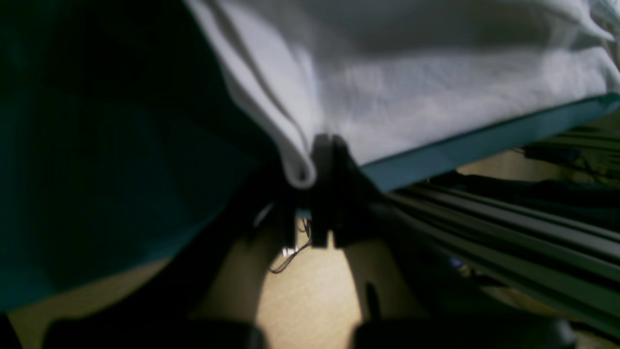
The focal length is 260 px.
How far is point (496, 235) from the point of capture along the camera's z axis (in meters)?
0.259

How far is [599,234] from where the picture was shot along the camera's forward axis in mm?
225

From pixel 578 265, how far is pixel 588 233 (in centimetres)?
4.2

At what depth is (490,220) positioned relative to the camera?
0.272 m

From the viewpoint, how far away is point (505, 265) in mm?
256

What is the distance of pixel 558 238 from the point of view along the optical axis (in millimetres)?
230

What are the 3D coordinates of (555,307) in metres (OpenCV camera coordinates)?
(0.212, 0.114, 0.228)

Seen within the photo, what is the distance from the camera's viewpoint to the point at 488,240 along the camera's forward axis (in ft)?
0.873

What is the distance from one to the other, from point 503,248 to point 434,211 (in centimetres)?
7.8

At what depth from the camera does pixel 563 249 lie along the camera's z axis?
0.218 metres

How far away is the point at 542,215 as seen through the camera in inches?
10.44

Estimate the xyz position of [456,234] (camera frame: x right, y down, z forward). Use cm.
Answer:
(15.9, 6.4, 29.6)

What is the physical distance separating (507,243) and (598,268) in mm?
63

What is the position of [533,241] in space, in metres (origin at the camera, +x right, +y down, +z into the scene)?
(0.197, 0.058, 0.235)

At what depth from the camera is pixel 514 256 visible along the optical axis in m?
0.246

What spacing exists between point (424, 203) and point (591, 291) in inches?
6.31
